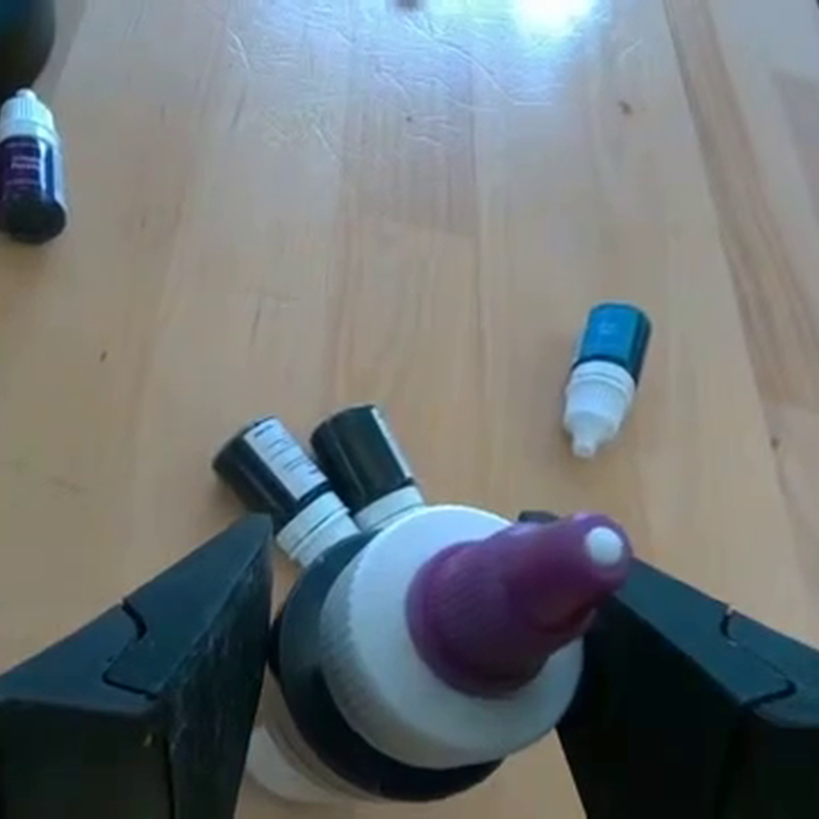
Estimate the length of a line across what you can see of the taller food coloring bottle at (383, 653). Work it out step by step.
True span ≈ 3.6 cm
Edges: (271, 647), (580, 666)
Span in the image = sqrt((580 - 271)^2 + (666 - 647)^2) = 310 px
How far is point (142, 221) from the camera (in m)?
0.216
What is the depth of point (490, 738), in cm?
7.3
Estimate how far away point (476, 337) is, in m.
0.222
